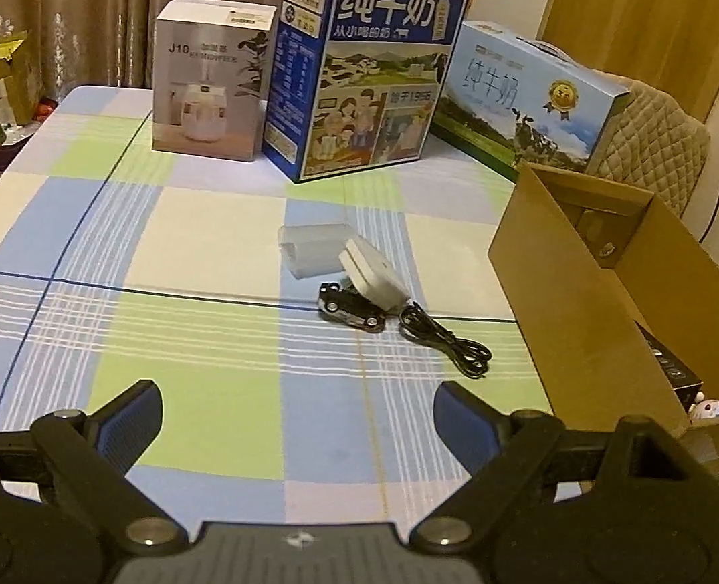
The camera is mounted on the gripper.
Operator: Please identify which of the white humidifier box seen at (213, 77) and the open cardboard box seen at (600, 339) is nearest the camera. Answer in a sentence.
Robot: It looks like the open cardboard box is nearer.
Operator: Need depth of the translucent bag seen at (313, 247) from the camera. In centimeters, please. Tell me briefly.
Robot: 48.3cm from the camera.
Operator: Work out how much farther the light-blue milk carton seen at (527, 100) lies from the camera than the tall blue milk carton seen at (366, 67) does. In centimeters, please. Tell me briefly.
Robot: About 13.2cm.
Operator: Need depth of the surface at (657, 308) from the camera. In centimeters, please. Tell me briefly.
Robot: Around 54.0cm.
